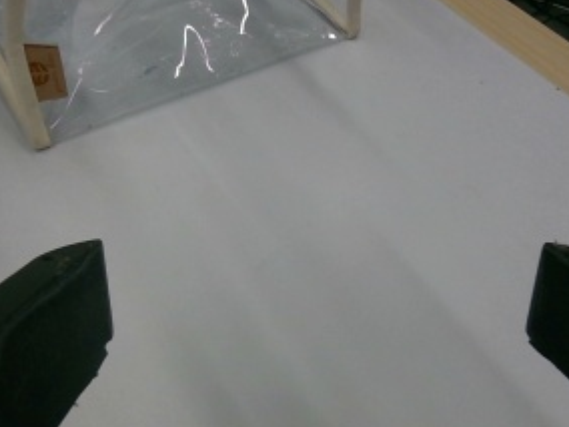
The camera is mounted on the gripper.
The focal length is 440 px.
Operator: Please work out how wide the small brown label located at <43, 55> is. Use inches.
Robot: 0.7 inches
Operator: Let me know the depth of the bag located at <93, 55>. Use inches.
Robot: 12.2 inches
Operator: Need depth of the small brown label located at <43, 55> from the camera. Use inches.
Robot: 9.4 inches
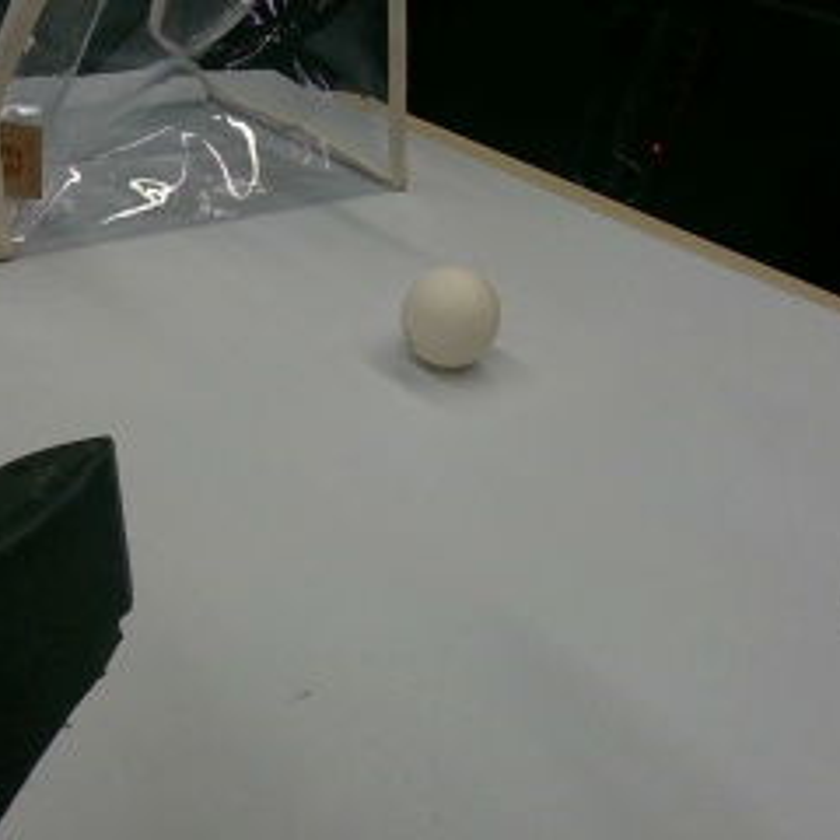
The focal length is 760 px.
Operator: Please work out how wide the cream-white ball located at <453, 309> is. Use inches.
Robot: 1.4 inches
Operator: Let me know the depth of the cream-white ball located at <453, 309>. Use inches.
Robot: 11.5 inches
Operator: Need depth of the small brown label located at <19, 138> from the camera. Use inches.
Robot: 12.9 inches
